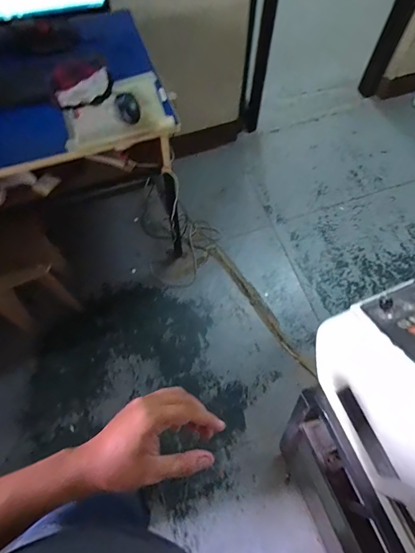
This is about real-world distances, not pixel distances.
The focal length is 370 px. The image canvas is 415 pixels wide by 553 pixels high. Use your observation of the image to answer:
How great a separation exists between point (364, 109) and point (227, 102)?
3.439ft

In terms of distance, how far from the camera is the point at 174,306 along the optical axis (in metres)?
1.688

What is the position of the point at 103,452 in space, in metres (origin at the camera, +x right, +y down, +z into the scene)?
(-0.112, 0.189, 0.393)

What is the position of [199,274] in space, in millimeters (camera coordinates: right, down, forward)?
(-37, -10, 1766)

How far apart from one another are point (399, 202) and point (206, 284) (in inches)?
46.27

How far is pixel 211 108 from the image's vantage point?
1871 mm

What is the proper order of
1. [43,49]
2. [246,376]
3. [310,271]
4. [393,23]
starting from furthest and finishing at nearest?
[393,23] → [310,271] → [246,376] → [43,49]

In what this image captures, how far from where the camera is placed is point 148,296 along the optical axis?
1.714 metres

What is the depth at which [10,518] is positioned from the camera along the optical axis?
0.357 meters

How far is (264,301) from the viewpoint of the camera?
1715mm

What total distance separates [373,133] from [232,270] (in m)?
1.357

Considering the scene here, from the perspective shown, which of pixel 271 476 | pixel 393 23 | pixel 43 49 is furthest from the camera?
pixel 393 23

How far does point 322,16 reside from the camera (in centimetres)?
206.2

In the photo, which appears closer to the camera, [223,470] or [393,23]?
[223,470]

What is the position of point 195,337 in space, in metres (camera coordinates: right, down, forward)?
(-0.054, 0.270, 1.631)

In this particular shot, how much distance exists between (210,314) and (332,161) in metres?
1.191

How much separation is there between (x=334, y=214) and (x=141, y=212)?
1.028 m

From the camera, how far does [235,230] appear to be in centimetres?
187.1

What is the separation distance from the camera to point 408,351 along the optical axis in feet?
1.587

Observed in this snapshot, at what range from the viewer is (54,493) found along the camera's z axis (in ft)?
1.228

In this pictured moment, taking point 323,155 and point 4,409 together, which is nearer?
point 4,409

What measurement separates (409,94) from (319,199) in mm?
1064

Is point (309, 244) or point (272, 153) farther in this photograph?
point (272, 153)
